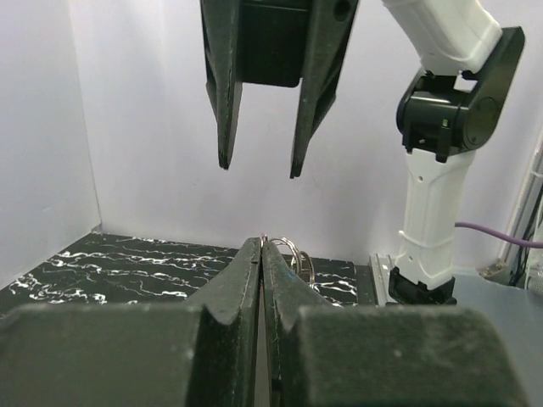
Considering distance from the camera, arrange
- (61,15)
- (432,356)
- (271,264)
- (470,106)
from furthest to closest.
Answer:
(61,15) > (470,106) > (271,264) > (432,356)

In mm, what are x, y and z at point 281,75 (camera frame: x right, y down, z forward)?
(8, -66, 168)

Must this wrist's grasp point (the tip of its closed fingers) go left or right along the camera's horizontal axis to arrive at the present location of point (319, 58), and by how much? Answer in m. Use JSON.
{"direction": "right", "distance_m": 0.028}

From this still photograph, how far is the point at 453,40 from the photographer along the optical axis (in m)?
0.322

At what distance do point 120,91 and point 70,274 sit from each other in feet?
1.417

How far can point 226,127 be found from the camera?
0.167 meters

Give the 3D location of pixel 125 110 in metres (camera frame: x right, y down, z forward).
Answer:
(-0.339, -0.232, 0.800)

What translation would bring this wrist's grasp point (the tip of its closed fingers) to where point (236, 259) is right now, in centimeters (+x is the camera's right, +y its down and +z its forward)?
(-0.8, 0.0, -3.6)

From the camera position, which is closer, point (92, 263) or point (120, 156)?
point (92, 263)

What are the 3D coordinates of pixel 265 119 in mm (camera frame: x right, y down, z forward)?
(2, -193, 739)

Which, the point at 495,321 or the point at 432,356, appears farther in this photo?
the point at 495,321

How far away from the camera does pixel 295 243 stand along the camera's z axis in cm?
84.0

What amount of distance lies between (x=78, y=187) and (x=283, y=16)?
2.768ft

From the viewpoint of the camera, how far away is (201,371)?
0.035 meters

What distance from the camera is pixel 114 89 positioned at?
2.575ft

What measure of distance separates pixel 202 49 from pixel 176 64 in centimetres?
6.9

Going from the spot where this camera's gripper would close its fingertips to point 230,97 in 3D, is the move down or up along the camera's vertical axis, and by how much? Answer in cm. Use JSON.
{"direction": "up", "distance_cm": 7.2}

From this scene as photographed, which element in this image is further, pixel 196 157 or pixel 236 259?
pixel 196 157

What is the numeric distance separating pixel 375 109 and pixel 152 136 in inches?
20.47

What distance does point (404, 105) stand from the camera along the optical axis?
1.296 feet

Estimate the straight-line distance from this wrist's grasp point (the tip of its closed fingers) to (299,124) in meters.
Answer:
0.063

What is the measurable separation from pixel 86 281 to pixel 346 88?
67.5cm

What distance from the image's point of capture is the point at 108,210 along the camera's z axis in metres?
0.928

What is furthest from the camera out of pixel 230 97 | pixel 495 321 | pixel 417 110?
pixel 495 321

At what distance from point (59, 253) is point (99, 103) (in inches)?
14.88

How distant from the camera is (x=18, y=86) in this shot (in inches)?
25.77

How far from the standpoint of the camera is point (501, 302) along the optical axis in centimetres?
66.5
